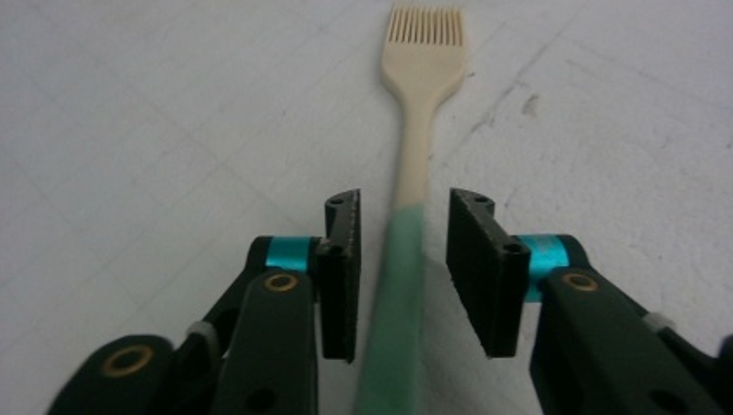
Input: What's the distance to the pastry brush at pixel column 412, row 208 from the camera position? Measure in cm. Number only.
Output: 11.5
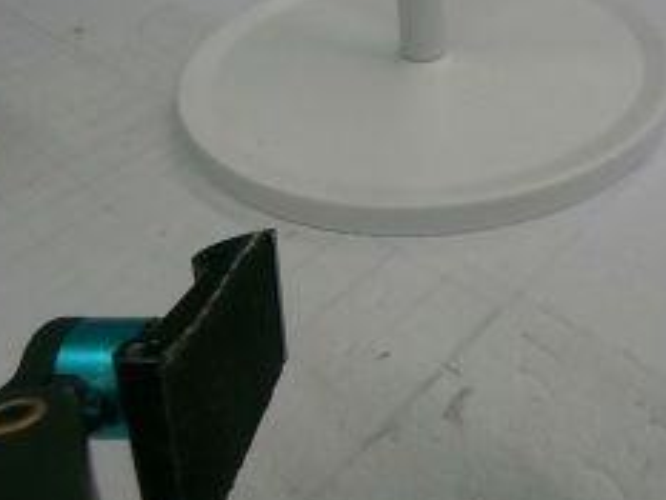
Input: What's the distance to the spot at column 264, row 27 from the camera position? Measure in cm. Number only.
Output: 30.3
